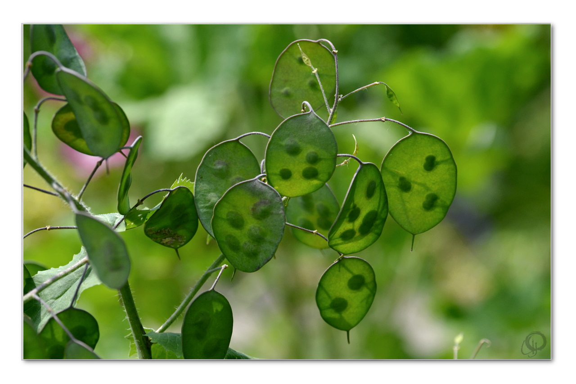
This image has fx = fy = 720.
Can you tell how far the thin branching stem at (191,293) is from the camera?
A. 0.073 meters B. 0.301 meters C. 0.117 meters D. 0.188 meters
B

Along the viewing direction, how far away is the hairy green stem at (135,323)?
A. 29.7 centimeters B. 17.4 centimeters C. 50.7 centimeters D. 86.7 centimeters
A

